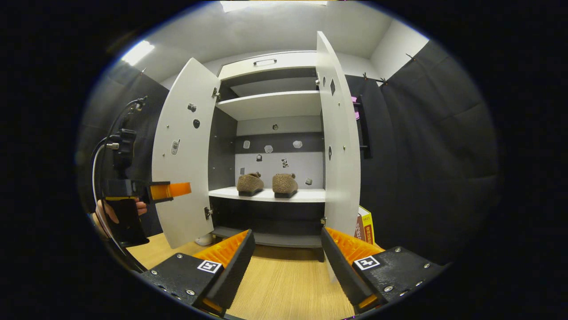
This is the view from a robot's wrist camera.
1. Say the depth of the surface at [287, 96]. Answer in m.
roughly 0.509 meters
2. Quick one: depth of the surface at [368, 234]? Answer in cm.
roughly 42.5 centimeters
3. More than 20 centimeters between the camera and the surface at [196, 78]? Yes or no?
yes
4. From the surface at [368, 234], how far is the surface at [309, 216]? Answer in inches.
roughly 13.7 inches
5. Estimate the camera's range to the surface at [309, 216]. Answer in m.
roughly 0.712 meters
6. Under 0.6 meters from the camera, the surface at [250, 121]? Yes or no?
no
